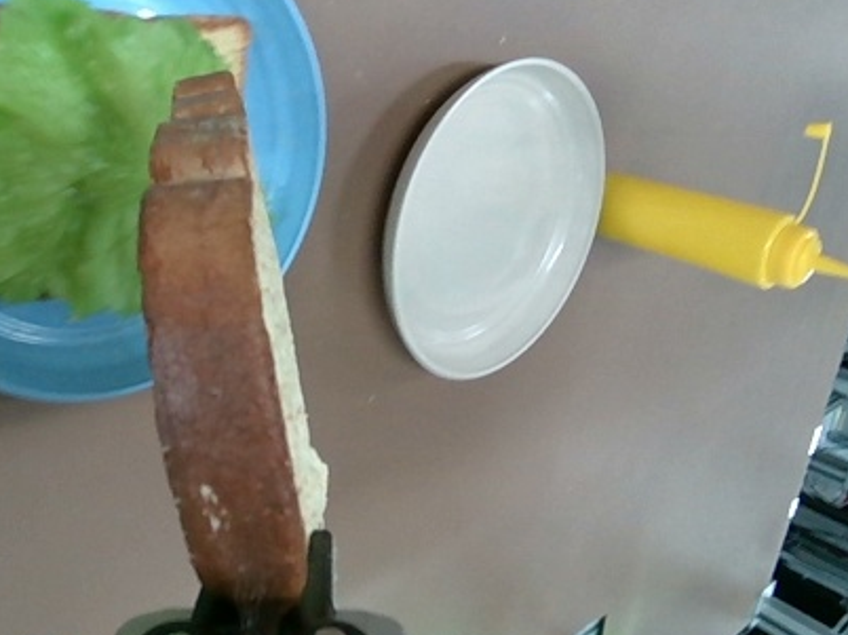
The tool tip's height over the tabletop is 212 millimetres.
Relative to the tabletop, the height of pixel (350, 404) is 0 millimetres.
